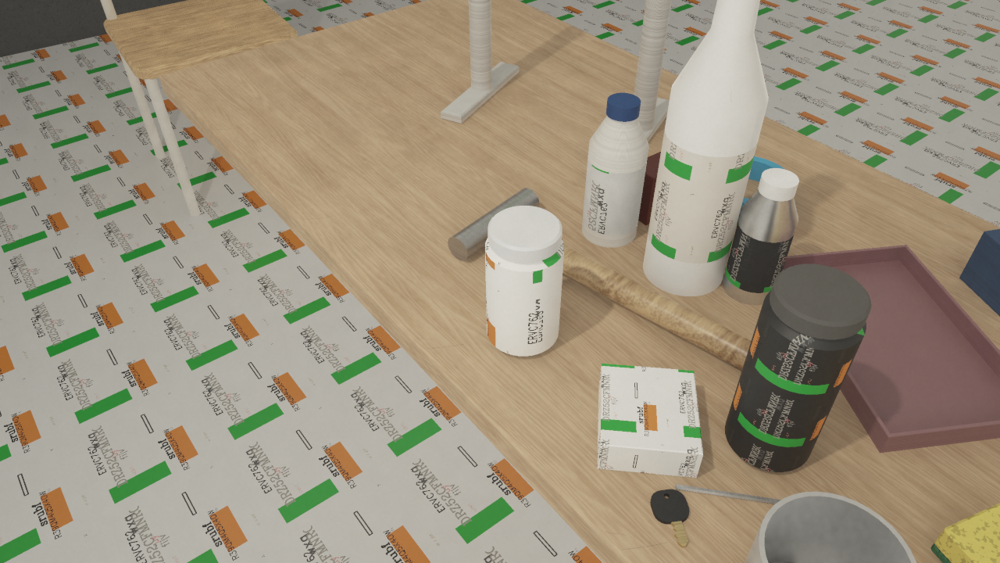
Q1. Along the viewing direction, how far away is the hammer at (x=617, y=289), in inches? Format: JSON
A1. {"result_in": 26.3}

Q2. Along the viewing direction, how far away is the point at (x=541, y=270), in inches? Format: JSON
A2. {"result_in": 22.4}

Q3. Along the viewing direction, how far away is the jar at (x=796, y=365), in inches? Format: JSON
A3. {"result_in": 18.6}

Q4. Along the viewing direction, how far away is the point at (x=644, y=168), in inches? Format: JSON
A4. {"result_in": 27.6}

